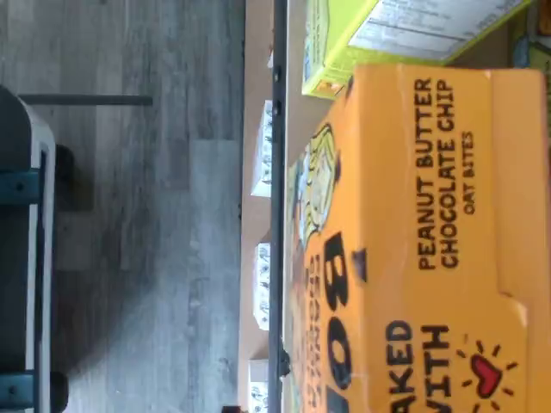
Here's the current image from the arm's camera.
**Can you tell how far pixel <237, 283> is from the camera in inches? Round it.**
I'd estimate 39 in.

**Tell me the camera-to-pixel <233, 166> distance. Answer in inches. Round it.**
Estimated at 40 in.

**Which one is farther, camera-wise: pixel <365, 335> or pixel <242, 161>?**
Pixel <242, 161> is further away.

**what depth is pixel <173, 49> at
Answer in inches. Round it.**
I'd estimate 40 in.

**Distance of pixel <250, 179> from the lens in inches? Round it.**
Looks like 37 in.

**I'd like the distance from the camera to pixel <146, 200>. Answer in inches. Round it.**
Approximately 39 in.

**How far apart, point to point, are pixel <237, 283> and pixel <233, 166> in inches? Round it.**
Just about 9 in.

